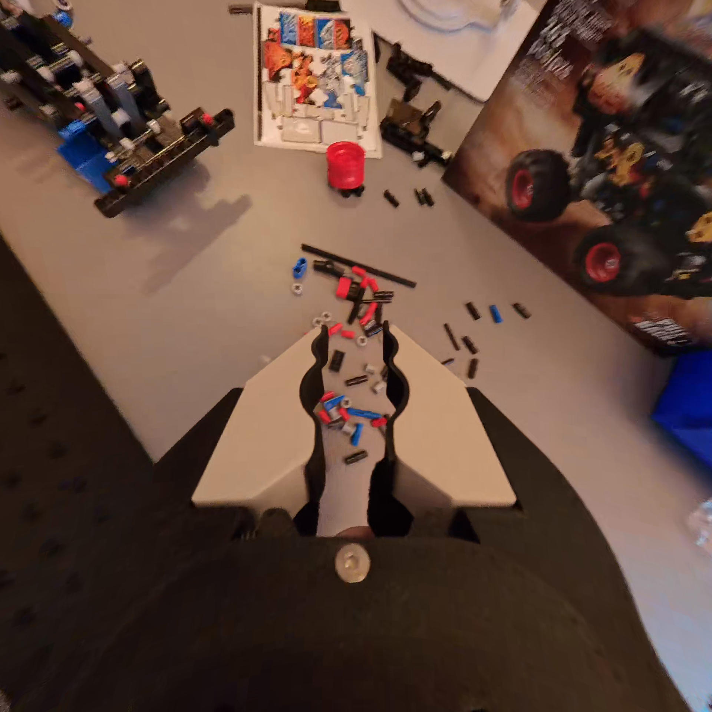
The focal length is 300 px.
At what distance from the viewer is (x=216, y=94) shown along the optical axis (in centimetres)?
24.6

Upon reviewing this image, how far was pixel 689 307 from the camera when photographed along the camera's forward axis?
0.226 m

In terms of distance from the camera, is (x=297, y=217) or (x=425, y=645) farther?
(x=297, y=217)

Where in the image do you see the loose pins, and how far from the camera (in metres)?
[363, 414], 0.212 metres

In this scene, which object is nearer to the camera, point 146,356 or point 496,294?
point 146,356

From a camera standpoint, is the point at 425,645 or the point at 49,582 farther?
the point at 49,582

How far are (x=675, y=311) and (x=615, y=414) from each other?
0.303ft

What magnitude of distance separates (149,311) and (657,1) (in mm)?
314

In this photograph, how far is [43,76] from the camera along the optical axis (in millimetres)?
168

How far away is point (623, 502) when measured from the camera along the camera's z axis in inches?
9.45

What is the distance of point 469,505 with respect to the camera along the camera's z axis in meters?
0.062

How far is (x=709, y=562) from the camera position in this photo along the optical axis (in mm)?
242

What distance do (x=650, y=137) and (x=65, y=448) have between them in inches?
14.49

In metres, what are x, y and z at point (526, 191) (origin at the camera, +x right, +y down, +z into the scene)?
(0.133, -0.129, 0.233)

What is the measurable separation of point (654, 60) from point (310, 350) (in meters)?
0.223

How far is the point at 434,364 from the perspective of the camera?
104 mm

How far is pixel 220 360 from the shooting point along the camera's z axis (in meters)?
0.206

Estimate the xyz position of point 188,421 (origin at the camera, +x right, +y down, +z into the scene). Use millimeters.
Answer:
(-109, 43, 194)
